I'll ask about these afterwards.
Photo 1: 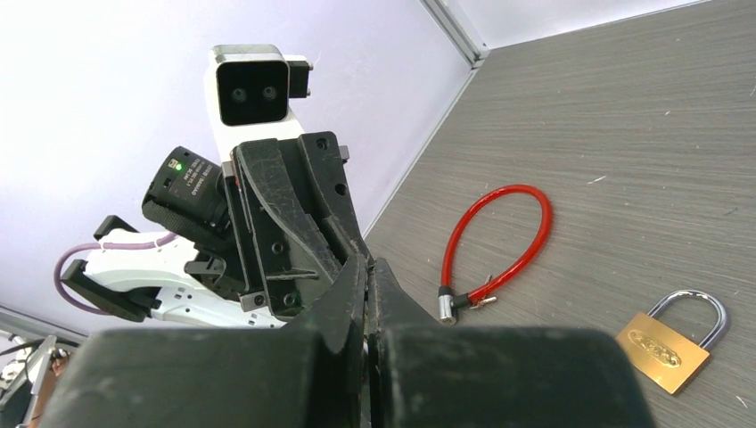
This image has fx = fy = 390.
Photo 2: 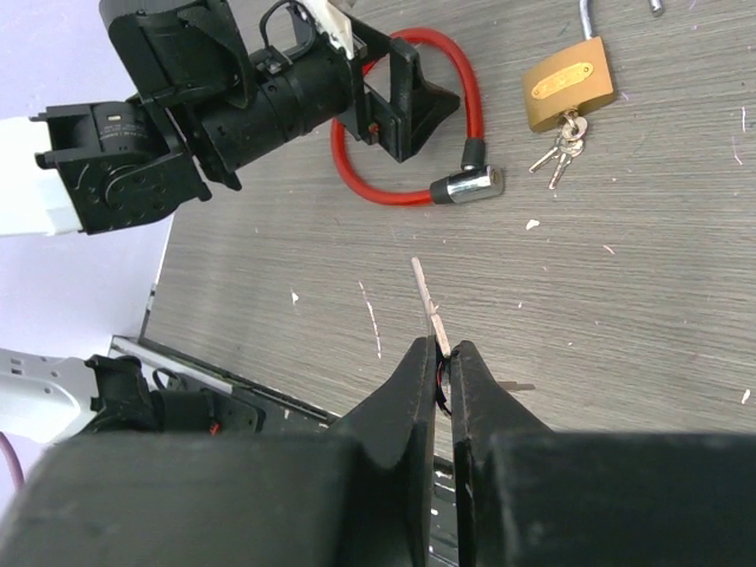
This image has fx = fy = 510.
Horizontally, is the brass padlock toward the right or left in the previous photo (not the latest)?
right
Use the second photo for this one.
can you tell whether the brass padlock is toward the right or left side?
right
